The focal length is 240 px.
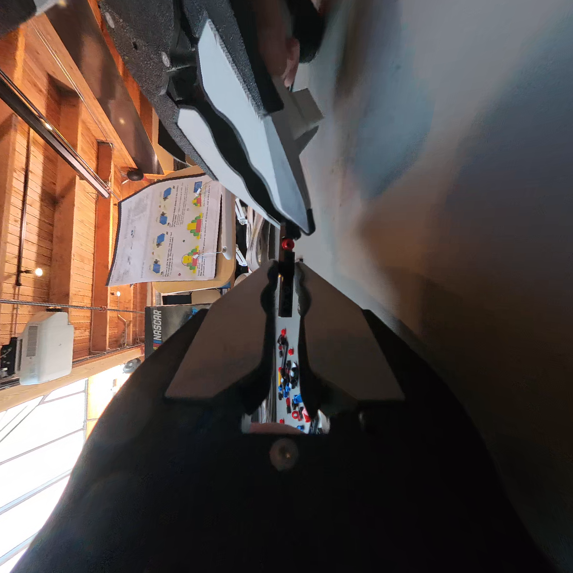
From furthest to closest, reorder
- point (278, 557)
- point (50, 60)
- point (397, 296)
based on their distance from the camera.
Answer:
1. point (50, 60)
2. point (397, 296)
3. point (278, 557)

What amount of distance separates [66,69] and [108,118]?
113.6 centimetres

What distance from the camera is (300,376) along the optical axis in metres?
0.08

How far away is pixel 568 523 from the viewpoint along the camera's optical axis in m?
0.05

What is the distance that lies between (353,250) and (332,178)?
58 millimetres

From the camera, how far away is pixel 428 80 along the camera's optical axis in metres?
0.08

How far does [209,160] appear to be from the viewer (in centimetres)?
15.2

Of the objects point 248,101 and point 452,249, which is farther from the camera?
point 248,101

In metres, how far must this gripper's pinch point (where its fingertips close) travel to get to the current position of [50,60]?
6.21

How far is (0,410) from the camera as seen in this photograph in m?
2.30

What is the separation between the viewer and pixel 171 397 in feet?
0.21

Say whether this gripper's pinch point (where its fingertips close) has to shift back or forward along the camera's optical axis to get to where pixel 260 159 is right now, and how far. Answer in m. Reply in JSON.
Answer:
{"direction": "back", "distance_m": 0.026}

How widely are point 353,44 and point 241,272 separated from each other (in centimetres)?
121.4

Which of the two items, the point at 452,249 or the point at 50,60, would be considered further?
the point at 50,60

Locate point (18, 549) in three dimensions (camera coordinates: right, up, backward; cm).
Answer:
(-423.8, -416.2, -380.3)

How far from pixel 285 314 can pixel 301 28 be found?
191 mm

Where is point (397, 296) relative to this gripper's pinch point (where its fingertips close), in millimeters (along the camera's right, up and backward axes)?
(46, -19, 53)

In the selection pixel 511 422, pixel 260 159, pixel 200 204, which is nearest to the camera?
pixel 511 422

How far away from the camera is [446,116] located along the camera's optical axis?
0.249ft

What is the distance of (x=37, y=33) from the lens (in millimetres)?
3364

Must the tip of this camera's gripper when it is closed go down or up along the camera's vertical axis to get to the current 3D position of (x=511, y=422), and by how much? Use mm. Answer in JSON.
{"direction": "down", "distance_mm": 49}

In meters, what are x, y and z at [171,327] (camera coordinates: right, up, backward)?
(-0.275, -0.099, -0.576)

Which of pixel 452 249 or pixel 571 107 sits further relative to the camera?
pixel 452 249

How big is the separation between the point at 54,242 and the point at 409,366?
5.54m

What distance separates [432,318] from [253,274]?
77mm

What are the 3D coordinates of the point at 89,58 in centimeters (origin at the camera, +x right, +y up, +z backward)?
(-320.5, 369.9, -390.8)

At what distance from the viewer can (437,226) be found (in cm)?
8.0
